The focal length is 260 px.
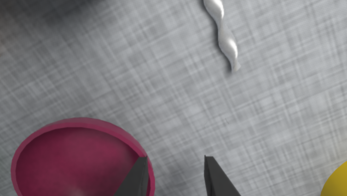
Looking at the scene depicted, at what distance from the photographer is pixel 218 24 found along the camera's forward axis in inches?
5.85

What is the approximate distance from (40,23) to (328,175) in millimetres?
234

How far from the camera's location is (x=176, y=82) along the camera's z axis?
17.1 cm

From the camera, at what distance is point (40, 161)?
179 millimetres

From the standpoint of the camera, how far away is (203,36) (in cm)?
15.9

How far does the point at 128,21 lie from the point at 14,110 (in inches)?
4.01

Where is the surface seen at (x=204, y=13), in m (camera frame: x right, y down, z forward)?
(0.018, -0.050, 0.153)

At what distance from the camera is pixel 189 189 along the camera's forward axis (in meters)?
0.21

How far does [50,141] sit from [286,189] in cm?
18.5

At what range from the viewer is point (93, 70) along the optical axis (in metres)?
0.17

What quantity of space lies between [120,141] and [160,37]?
0.257 ft

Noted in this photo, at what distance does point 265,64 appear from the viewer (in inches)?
6.59

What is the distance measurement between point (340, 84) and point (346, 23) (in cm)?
4.0

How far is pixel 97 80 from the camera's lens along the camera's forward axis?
0.555ft

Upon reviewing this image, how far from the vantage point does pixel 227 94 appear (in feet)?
0.57

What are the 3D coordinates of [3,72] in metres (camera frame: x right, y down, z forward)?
(-0.110, -0.017, 0.165)

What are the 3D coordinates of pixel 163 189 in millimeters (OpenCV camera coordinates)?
(-8, 73, 209)
